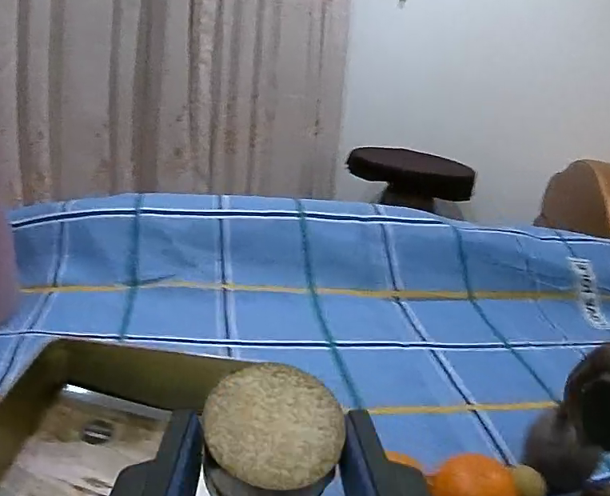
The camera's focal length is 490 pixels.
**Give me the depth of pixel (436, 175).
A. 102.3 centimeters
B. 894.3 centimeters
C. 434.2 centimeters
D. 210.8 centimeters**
D

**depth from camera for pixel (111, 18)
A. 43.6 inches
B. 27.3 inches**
A

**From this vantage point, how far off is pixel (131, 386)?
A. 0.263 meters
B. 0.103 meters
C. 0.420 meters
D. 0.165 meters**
A

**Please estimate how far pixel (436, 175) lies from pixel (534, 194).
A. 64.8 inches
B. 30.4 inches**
B

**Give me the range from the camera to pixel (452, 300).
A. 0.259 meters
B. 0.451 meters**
B

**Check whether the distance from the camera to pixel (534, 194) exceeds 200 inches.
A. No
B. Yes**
A

